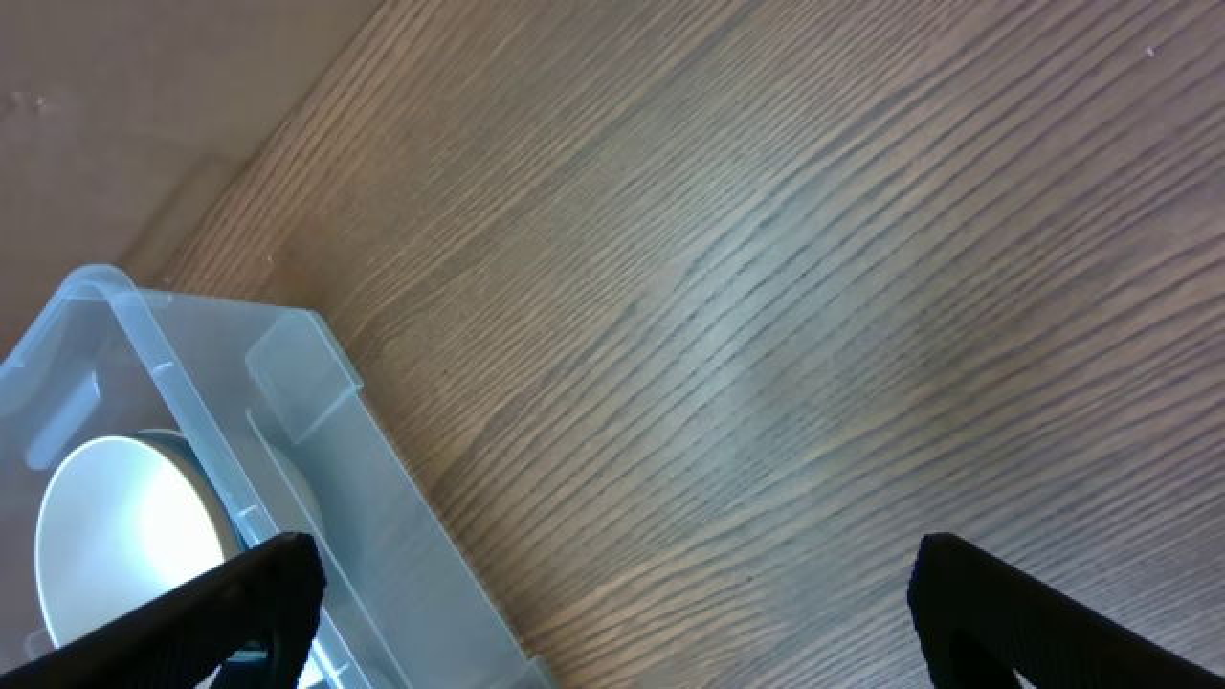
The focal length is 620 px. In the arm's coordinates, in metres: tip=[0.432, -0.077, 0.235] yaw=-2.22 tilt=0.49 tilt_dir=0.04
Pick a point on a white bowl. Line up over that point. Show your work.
White bowl: at (134, 534)
Going straight down, the gripper lands at: (759, 386)
Gap right in the picture ≈ -0.373 m
Gap up in the picture ≈ -0.105 m
Picture right, in the arm's axes = (cos(yaw), sin(yaw)) = (cos(-2.22), sin(-2.22)) = (-0.605, -0.797)
Picture up, in the arm's axes = (-sin(yaw), cos(yaw)) = (0.797, -0.605)
Move = gap right × picture right + gap up × picture up = -0.373 × (-0.605, -0.797) + (-0.105) × (0.797, -0.605) = (0.142, 0.361) m
Goal = tip + move = (0.432, -0.077) + (0.142, 0.361) = (0.574, 0.284) m
Distance to move = √(0.142² + 0.361²) = 0.388 m
Lined up already (within 0.02 m)? 0.388 ≥ 0.02, so no
